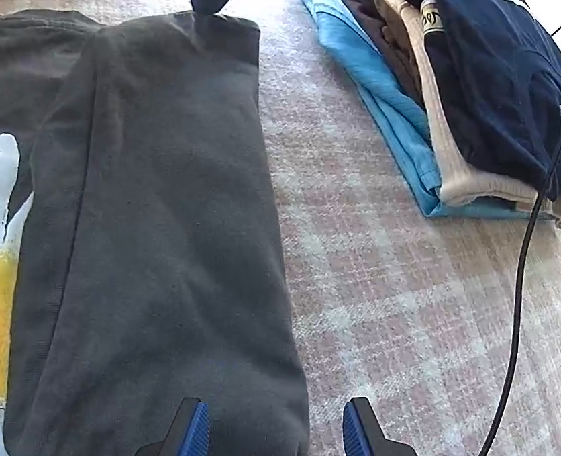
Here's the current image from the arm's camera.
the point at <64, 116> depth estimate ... 16.1 centimeters
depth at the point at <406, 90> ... 28.3 centimeters
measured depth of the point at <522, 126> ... 23.0 centimeters
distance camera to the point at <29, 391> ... 10.9 centimeters
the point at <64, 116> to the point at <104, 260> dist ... 7.4 centimeters
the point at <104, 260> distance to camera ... 13.7 centimeters
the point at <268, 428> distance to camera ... 12.8 centimeters
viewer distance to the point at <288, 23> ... 31.0 centimeters
